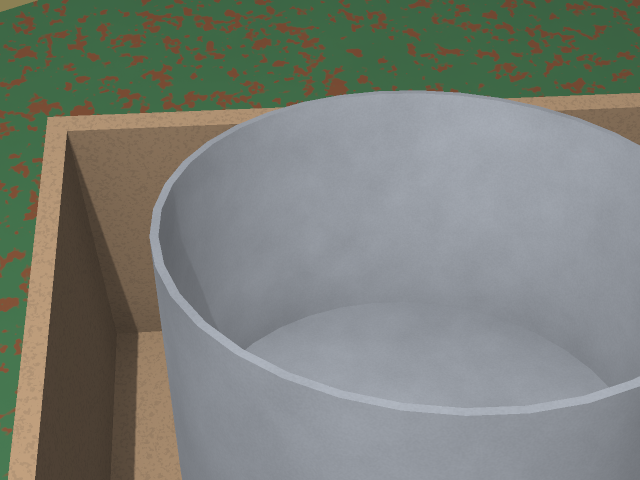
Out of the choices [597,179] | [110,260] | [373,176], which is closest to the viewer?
[597,179]

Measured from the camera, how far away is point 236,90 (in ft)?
2.307

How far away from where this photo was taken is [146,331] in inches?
22.68

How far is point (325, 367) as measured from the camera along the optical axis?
452 millimetres

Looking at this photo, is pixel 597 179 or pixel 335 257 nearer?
pixel 597 179

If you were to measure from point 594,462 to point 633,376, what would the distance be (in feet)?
0.460

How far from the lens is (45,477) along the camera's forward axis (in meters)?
0.361

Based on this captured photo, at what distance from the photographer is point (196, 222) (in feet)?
1.298

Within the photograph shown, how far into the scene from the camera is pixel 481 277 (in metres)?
0.475

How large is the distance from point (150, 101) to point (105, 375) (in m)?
0.239

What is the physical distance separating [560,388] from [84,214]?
0.235 meters

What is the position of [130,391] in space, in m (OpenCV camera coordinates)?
(-0.104, 0.083, 0.553)

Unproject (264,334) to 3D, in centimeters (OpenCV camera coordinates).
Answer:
(-2.6, 4.4, 46.8)

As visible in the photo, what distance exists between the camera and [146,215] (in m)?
0.494

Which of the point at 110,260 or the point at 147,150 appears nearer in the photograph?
the point at 147,150

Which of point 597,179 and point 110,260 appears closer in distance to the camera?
point 597,179

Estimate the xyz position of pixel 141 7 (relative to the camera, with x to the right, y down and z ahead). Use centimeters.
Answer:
(-13.4, -17.5, 75.4)

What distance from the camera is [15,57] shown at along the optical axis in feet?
2.353

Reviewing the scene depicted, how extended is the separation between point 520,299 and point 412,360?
60 mm

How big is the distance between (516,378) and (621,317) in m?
0.054

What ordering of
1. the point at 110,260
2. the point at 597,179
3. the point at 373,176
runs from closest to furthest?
the point at 597,179, the point at 373,176, the point at 110,260

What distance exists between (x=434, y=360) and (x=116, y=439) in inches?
7.33

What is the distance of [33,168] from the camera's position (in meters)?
0.654
